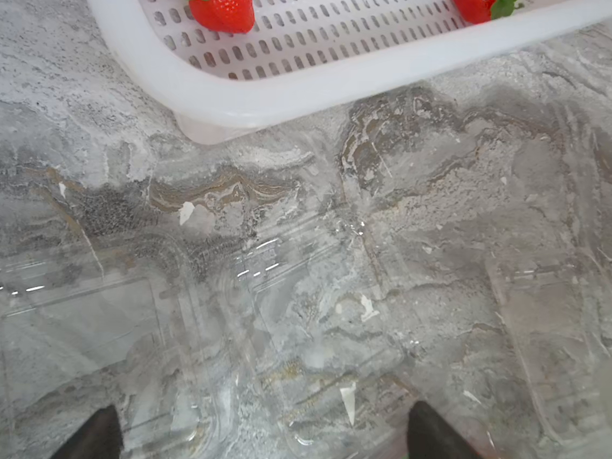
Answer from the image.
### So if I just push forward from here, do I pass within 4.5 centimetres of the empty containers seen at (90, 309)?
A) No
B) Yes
A) No

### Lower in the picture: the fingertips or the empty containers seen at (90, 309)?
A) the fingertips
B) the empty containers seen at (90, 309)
A) the fingertips

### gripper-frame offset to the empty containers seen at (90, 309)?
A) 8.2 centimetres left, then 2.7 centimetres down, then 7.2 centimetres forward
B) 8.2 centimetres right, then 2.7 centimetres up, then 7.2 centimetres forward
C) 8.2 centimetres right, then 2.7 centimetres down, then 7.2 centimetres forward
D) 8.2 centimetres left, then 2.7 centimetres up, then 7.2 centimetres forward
A) 8.2 centimetres left, then 2.7 centimetres down, then 7.2 centimetres forward

